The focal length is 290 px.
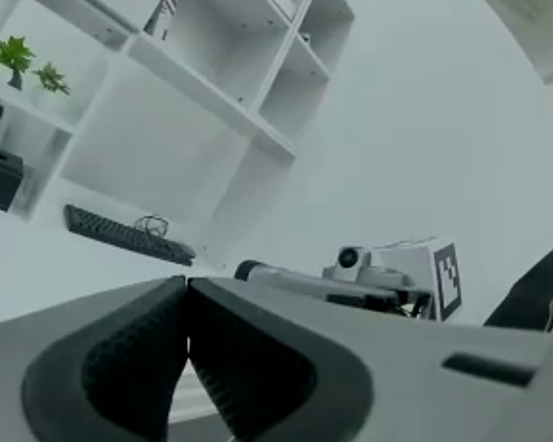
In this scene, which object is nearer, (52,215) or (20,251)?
(20,251)

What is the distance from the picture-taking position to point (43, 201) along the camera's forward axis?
1.533 feet

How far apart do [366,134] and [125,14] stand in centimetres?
85.6

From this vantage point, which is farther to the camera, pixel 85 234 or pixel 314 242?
pixel 314 242

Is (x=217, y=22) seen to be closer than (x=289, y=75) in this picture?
Yes

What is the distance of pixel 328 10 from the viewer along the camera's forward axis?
0.985 m

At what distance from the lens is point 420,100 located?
104.0 centimetres

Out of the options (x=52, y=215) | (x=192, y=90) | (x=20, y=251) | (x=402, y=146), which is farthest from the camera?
(x=402, y=146)

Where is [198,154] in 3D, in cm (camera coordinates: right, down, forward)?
(-29.7, -25.5, 107.4)

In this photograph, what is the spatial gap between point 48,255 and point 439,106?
1.314 m

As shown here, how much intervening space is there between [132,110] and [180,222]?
47.3 centimetres

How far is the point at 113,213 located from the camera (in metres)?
0.839

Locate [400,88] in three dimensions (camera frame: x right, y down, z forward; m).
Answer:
(0.495, -0.465, 1.041)

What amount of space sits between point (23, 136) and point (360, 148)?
4.852ft

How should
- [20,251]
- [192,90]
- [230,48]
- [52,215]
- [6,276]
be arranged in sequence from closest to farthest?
[6,276] → [20,251] → [52,215] → [192,90] → [230,48]

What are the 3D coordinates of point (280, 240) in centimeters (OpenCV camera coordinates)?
(1.3, 6.5, 102.4)

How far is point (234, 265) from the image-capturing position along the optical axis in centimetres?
107.6

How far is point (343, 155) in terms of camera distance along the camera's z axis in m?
1.007

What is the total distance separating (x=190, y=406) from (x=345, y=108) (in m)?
0.996

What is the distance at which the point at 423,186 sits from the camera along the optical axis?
1.025 meters

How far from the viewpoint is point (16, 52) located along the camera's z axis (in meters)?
0.316

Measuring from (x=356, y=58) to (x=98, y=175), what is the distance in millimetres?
1076

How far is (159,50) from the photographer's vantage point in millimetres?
512
